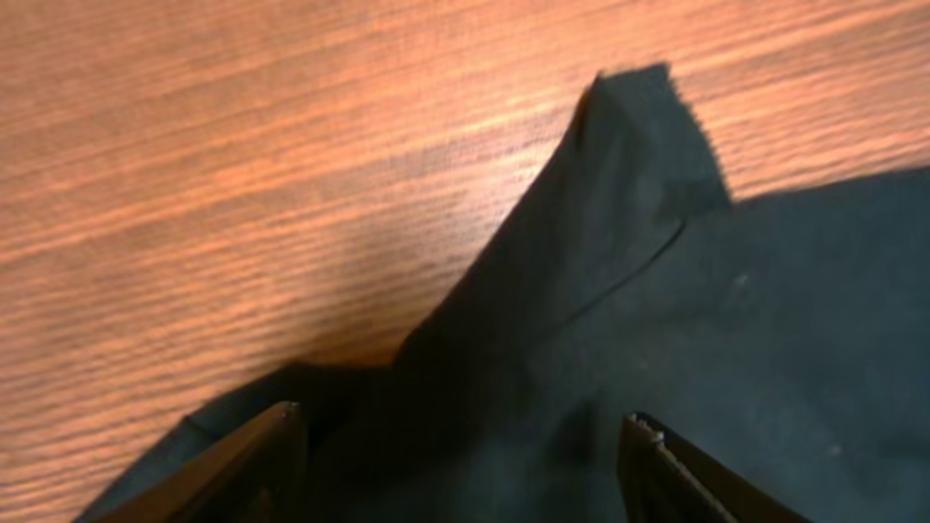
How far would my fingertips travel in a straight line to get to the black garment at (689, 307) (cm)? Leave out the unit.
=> 9.1
